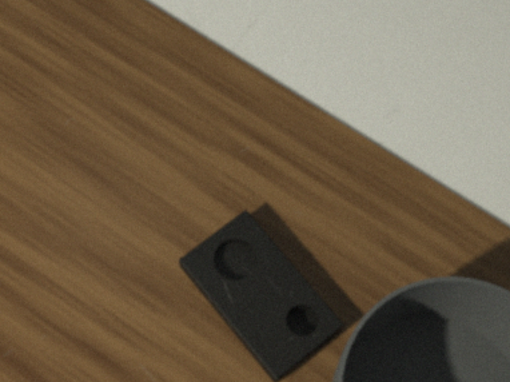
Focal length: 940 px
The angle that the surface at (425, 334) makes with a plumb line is 90 deg.
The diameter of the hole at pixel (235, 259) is 17 mm.
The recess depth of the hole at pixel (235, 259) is 5 mm.
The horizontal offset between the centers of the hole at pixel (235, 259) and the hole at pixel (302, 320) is 35 mm.
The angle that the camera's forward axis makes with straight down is 21 deg.
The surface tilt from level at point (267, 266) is 0 deg.
